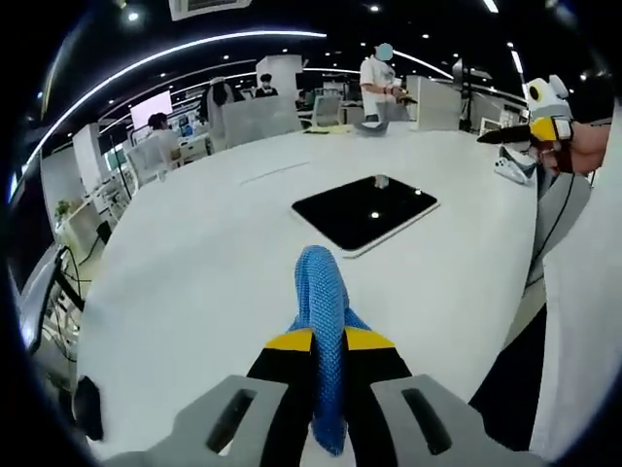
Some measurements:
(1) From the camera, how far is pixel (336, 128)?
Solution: The camera is 41.4 inches from pixel (336, 128).
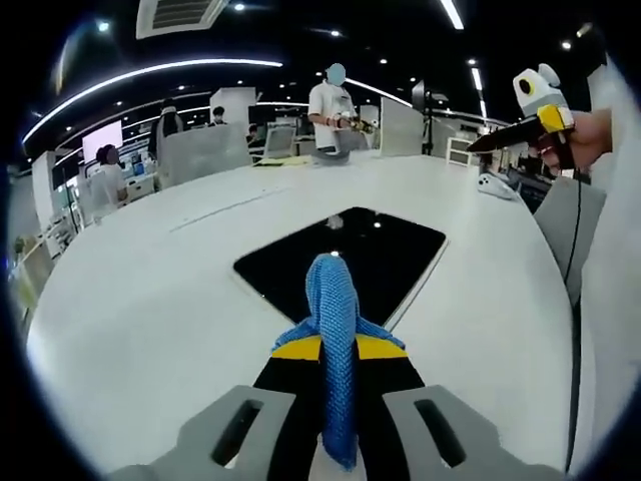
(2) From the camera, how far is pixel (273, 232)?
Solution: The camera is 11.1 inches from pixel (273, 232).
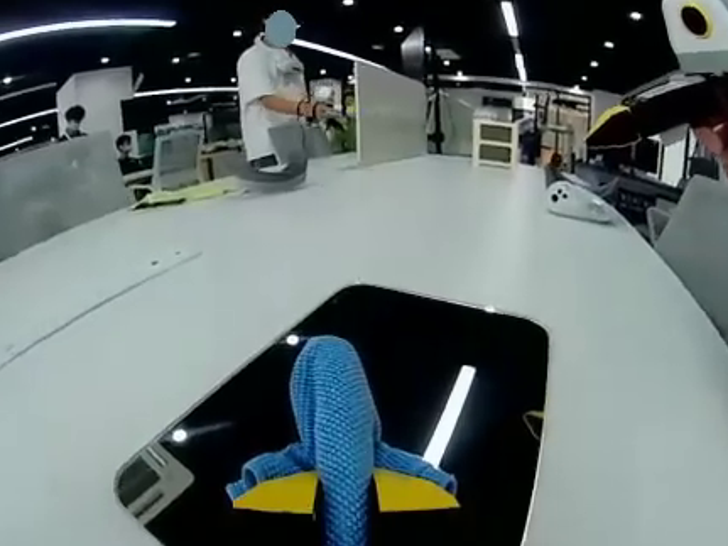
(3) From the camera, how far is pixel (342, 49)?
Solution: The camera is 213.7 inches from pixel (342, 49).
